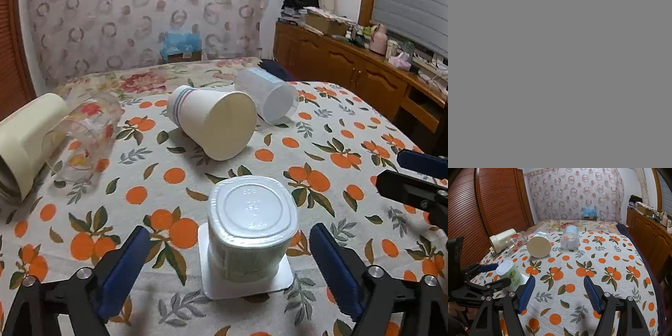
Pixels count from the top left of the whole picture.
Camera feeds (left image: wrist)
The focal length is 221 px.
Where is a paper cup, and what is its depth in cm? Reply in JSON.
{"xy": [215, 119], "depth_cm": 19.0}
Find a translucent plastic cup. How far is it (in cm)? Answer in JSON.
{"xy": [268, 95], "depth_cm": 25.0}
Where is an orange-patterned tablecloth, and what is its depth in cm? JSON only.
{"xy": [320, 146], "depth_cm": 25.6}
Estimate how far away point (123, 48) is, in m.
1.631
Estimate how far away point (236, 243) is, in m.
0.096
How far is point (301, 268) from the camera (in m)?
0.146
